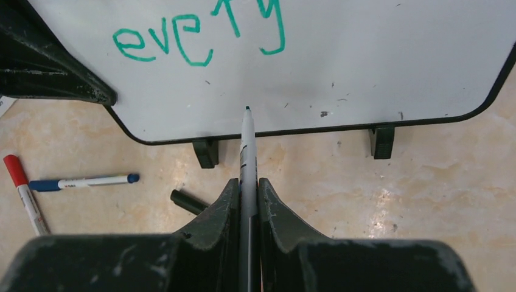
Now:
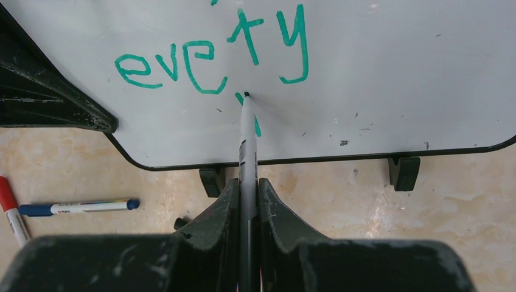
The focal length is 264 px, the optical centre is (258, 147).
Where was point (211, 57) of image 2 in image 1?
[197, 30]
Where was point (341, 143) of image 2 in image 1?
[321, 114]
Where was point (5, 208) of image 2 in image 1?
[16, 184]
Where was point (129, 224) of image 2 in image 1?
[129, 197]
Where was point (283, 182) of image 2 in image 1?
[272, 155]
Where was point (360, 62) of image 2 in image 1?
[331, 32]
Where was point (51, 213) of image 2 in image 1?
[58, 188]
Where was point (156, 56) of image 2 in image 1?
[149, 30]
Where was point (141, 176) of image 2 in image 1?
[141, 151]
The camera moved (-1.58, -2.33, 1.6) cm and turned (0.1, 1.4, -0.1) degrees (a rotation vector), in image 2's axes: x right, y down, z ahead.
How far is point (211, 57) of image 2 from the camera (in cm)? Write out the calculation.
Match in image 1: (197, 30)
Lens distortion: small
With the camera's turn undone = (197, 30) rotated by (-0.1, -1.4, 0.1) degrees = (190, 30)
Shift in y = 30 - 57 = -27 px
Pixels from centre = 30 - 147 = -117 px
Depth = (focal length * move down - pixels from centre * move ahead) / shift = (264 * (-2.33) - (-117) * 1.6) / (-27) = (-615.12 - (-187.2)) / (-27) = -427.92 / (-27) = 15.8 cm
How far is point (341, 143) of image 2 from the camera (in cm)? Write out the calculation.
Match in image 1: (321, 114)
Lens distortion: small
With the camera's turn undone = (321, 114) rotated by (-0.1, -1.4, 0.1) degrees = (314, 115)
Shift in y = 115 - 143 = -28 px
Pixels from centre = 115 - 147 = -32 px
Depth = (focal length * move down - pixels from centre * move ahead) / shift = (264 * (-2.33) - (-32) * 1.6) / (-28) = (-615.12 - (-51.2)) / (-28) = -563.92 / (-28) = 20.1 cm
